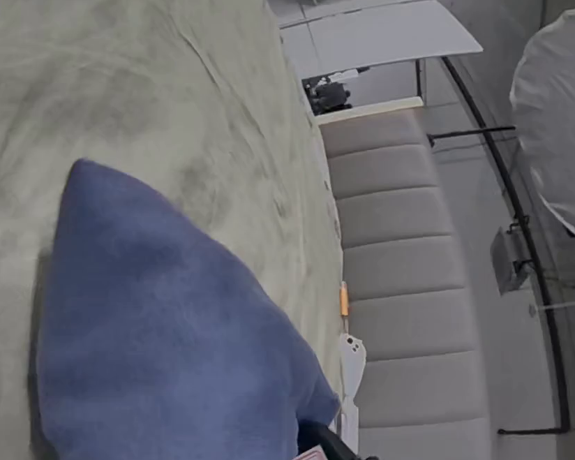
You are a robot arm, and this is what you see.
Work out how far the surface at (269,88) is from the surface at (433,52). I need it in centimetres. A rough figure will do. Approximately 268 cm
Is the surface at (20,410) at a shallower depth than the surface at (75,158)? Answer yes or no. Yes
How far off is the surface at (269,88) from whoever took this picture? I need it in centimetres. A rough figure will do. Approximately 49 cm
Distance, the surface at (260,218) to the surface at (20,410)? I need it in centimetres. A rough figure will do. Approximately 24 cm
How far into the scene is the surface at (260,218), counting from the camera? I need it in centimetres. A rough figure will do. Approximately 29 cm
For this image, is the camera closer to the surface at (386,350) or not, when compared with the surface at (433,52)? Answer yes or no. Yes
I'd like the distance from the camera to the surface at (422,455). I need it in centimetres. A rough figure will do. Approximately 82 cm
